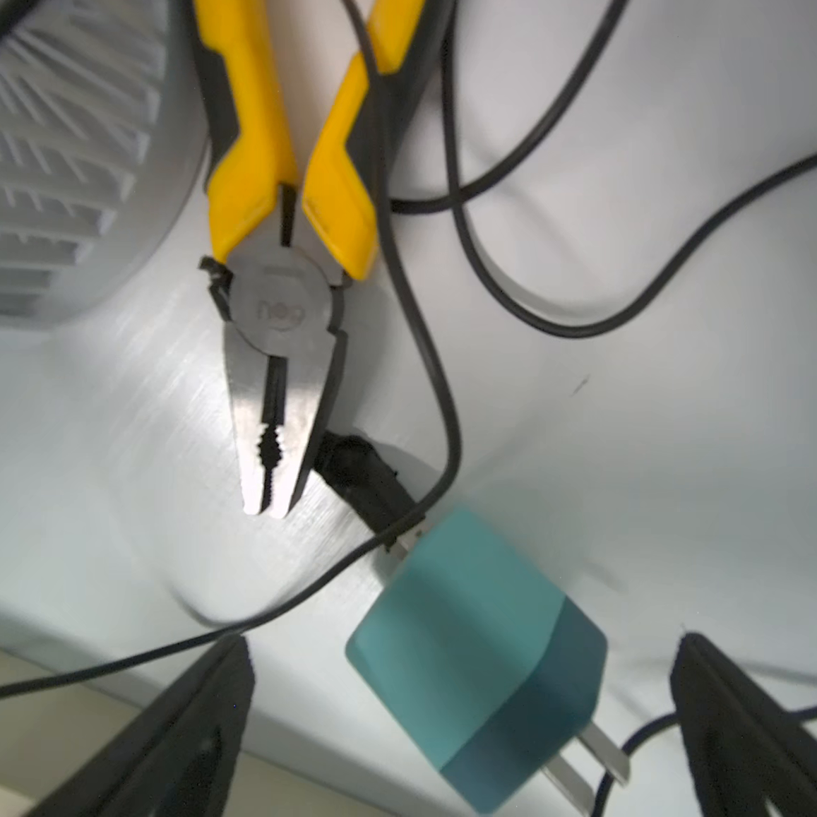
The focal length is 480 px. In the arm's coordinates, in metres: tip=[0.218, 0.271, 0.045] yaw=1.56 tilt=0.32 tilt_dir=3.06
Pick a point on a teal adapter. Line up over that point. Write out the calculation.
Teal adapter: pixel (479, 674)
Where the gripper would land: (462, 652)
Gap right in the picture: about 0.004 m
Gap up in the picture: about -0.004 m
Picture right, in the arm's axes = (cos(yaw), sin(yaw)) = (cos(1.56), sin(1.56)) = (0.011, 1.000)
Picture up, in the arm's axes = (-sin(yaw), cos(yaw)) = (-1.000, 0.011)
Move = gap right * picture right + gap up * picture up = 0.004 * (0.011, 1.000) + (-0.004) * (-1.000, 0.011) = (0.004, 0.004) m
Target = tip + move = (0.218, 0.271) + (0.004, 0.004) = (0.222, 0.275) m
Length of the move = sqrt(0.004^2 + 0.004^2) = 0.006 m
Lined up before moving (within 0.02 m)? 0.006 < 0.02, so yes
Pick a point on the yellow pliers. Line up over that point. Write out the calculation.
Yellow pliers: pixel (276, 380)
Where the gripper would land: (462, 652)
Gap right in the picture: about -0.040 m
Gap up in the picture: about 0.050 m
Picture right, in the arm's axes = (cos(yaw), sin(yaw)) = (cos(1.56), sin(1.56)) = (0.011, 1.000)
Picture up, in the arm's axes = (-sin(yaw), cos(yaw)) = (-1.000, 0.011)
Move = gap right * picture right + gap up * picture up = -0.040 * (0.011, 1.000) + 0.050 * (-1.000, 0.011) = (-0.050, -0.039) m
Target = tip + move = (0.218, 0.271) + (-0.050, -0.039) = (0.168, 0.232) m
Length of the move = sqrt((-0.050)^2 + (-0.039)^2) = 0.063 m
Lined up before moving (within 0.02 m)? 0.063 >= 0.02, so no
